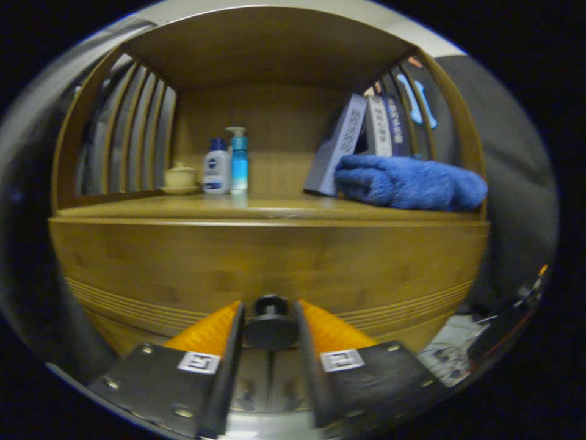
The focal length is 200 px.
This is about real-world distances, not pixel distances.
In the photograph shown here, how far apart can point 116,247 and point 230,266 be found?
0.374ft

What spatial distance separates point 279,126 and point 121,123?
0.367 metres

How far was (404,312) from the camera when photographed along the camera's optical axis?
0.544ft

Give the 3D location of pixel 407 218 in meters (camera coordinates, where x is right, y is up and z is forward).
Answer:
(0.097, 0.002, 0.150)

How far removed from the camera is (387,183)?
0.164m

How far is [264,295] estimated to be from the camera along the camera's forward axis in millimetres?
147

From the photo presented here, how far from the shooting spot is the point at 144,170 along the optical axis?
1.050 feet

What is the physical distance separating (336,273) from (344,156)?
215mm

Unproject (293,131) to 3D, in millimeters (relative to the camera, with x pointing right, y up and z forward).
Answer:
(6, 258, 465)

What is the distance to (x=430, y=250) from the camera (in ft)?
0.504

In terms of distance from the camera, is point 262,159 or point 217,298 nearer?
point 217,298

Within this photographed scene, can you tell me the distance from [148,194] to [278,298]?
366mm

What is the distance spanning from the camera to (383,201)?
0.173m

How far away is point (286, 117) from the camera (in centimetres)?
45.5

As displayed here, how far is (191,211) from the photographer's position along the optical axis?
0.473 feet

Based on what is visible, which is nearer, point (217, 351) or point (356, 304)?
point (217, 351)

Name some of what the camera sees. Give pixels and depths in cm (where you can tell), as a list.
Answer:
- bench [254, 208]
- cabinet [268, 263]: 14.5 cm
- saucer [181, 190]: 36.3 cm
- blue pump bottle [238, 160]: 39.6 cm
- dark round knob [271, 327]
- rolled blue towel [411, 181]: 15.4 cm
